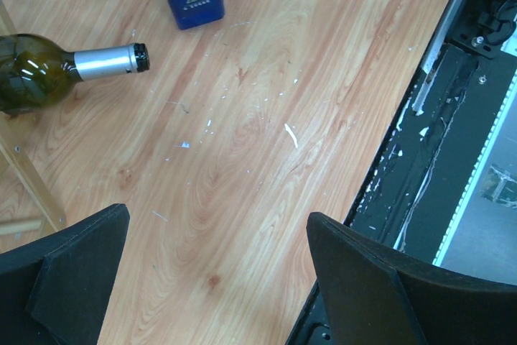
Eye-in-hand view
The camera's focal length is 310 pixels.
Which direction and how far sideways to align the fingertips with the green wine bottle at (16, 68) in cm? Left by 19.0 centimeters.
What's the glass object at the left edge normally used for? It's normally used for holding and pouring wine.
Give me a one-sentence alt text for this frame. A wrist camera looks down past two black gripper fingers at a wood-grain surface with a bottle lying on it and an open dark electronic panel at the right.
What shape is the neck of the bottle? It's a narrow cylinder.
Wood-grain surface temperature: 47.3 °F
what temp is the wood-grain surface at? 47.3 °F
